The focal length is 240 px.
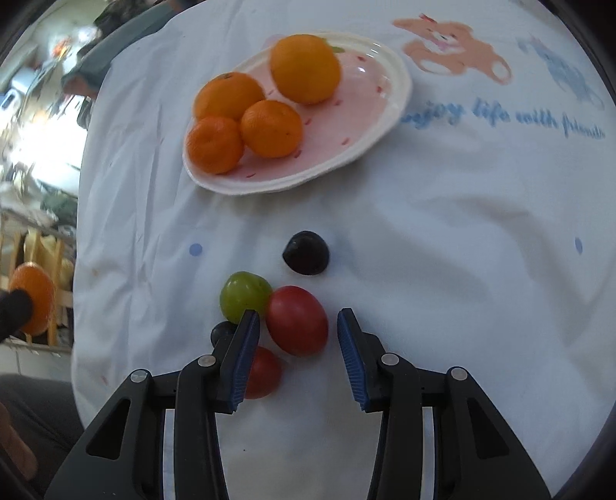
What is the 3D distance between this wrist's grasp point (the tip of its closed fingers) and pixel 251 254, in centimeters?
5.4

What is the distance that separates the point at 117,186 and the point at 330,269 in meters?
0.282

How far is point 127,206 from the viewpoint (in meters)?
0.208

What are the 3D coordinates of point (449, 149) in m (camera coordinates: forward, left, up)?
(0.111, -0.091, 0.064)

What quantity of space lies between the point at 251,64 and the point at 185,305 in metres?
0.249

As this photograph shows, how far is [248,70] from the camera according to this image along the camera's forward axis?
19.4cm

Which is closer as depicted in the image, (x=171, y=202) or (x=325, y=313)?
(x=325, y=313)

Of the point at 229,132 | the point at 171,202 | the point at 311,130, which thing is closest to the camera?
the point at 229,132

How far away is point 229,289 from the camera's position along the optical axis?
0.132m

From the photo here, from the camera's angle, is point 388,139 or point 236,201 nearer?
point 388,139

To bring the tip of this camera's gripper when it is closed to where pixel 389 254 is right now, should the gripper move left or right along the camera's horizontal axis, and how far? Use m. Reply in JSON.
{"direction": "right", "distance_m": 0.046}

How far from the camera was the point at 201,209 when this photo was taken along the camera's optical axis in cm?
17.5

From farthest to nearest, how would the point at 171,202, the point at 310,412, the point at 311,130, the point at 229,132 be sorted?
the point at 171,202, the point at 311,130, the point at 229,132, the point at 310,412

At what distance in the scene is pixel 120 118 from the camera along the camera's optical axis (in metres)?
0.264

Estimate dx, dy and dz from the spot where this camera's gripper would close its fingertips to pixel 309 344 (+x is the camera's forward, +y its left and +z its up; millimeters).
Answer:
(-19, -4, -7)

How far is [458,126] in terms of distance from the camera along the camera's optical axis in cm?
11.0

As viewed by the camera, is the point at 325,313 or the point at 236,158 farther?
the point at 236,158

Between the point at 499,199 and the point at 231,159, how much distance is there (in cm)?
17.1

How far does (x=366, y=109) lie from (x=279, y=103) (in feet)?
0.206

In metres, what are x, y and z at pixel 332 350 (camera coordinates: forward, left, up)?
(0.118, -0.018, -0.050)

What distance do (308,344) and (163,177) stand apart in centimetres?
20.7

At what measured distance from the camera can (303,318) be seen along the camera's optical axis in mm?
110

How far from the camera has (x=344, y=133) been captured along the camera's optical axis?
148 mm

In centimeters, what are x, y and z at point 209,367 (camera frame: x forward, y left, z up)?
(7.4, 3.2, -4.0)

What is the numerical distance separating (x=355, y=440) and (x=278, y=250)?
0.398ft

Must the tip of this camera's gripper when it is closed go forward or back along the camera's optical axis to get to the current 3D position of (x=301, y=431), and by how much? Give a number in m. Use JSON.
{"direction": "back", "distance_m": 0.020}

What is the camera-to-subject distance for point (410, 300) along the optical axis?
0.351 feet
